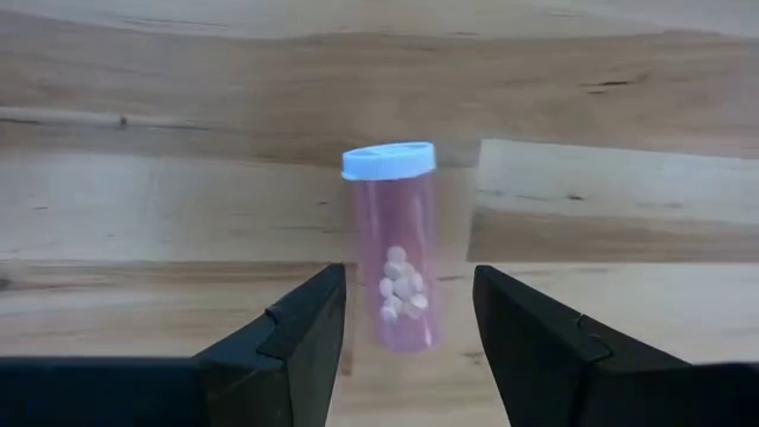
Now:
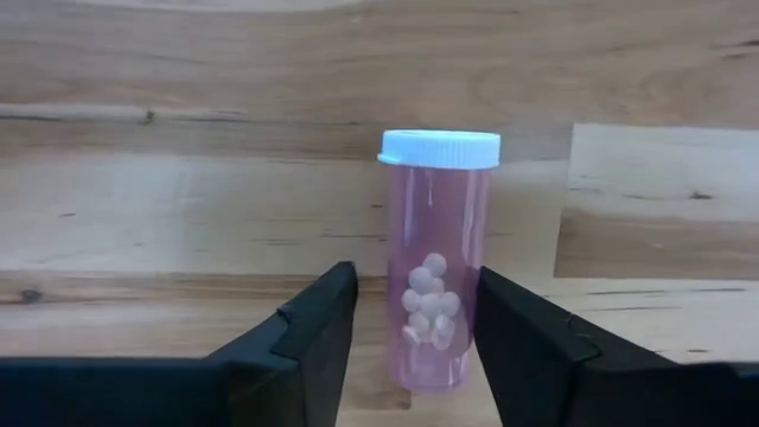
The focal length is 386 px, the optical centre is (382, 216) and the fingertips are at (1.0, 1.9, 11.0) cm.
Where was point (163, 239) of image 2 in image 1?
[135, 230]
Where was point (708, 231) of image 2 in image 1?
[582, 224]
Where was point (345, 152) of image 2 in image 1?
[297, 157]
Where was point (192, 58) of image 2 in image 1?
[163, 74]
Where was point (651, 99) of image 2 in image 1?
[538, 122]
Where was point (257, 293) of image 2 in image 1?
[218, 278]
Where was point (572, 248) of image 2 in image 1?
[480, 237]
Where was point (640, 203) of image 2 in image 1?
[532, 202]
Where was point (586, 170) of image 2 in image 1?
[491, 175]
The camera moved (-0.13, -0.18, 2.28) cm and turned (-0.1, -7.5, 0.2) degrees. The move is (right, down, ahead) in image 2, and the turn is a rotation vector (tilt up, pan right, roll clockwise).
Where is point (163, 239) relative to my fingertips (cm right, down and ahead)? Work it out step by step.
Same point in image 1: (135, 230)
Lens distortion: small
Corrected for the turn = (135, 230) rotated by (0.1, 7.5, -0.2) degrees = (201, 229)
Parallax in x = 201 - 163 = 38 px
Pixels from centre = 201 - 382 = -181 px
Depth = (focal length * move right - pixels from centre * move ahead) / parallax = (386 * (-0.13) - (-181) * 2.28) / 38 = (-50.18 - (-412.68)) / 38 = 362.5 / 38 = 9.5 cm
Right of the camera = (x - centre x) * depth / focal length = (163 - 382) * 9.5 / 386 = -5.4 cm
Down from the camera = (y - centre y) * depth / focal length = (239 - 216) * 9.5 / 386 = 0.6 cm
Offset = (right, down, depth) - fingertips = (-5.4, 0.6, 9.5) - (1.0, 1.9, 11.0) = (-6.4, -1.3, -1.5) cm
Between the fingers? no
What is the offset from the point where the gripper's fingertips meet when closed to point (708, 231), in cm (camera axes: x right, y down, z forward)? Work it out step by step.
Same point in image 1: (582, 224)
Lens distortion: small
Corrected for the turn = (582, 224) rotated by (0.1, 7.5, -0.2) degrees = (651, 223)
Parallax in x = 651 - 708 = -57 px
Pixels from centre = 651 - 382 = 269 px
Depth = (focal length * move right - pixels from centre * move ahead) / parallax = (386 * (-0.13) - 269 * 2.28) / (-57) = (-50.18 - 613.32) / (-57) = -663.5 / (-57) = 11.6 cm
Right of the camera ≈ 10.0 cm
Down from the camera ≈ 0.5 cm
Offset = (right, down, depth) - fingertips = (10.0, 0.5, 11.6) - (1.0, 1.9, 11.0) = (9.0, -1.4, 0.6) cm
Between the fingers? no
